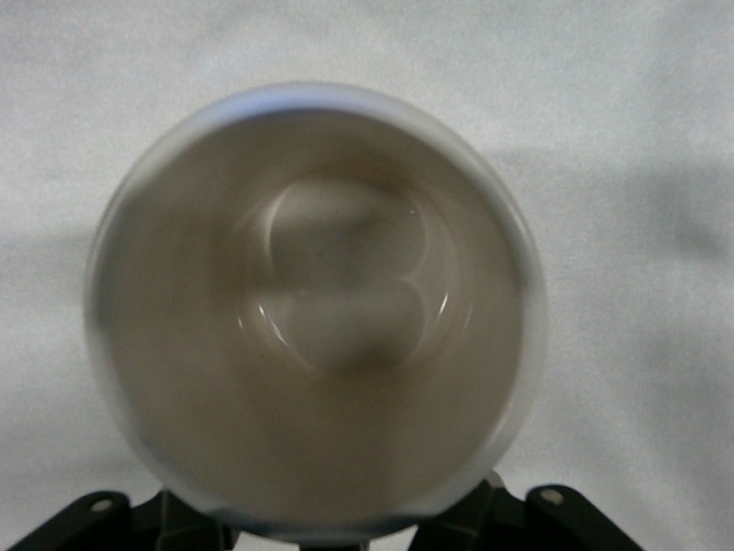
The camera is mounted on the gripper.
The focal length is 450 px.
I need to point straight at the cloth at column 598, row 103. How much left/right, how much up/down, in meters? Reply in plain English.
Approximately 0.094 metres right and 0.122 metres up.
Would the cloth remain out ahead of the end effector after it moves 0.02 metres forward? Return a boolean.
false
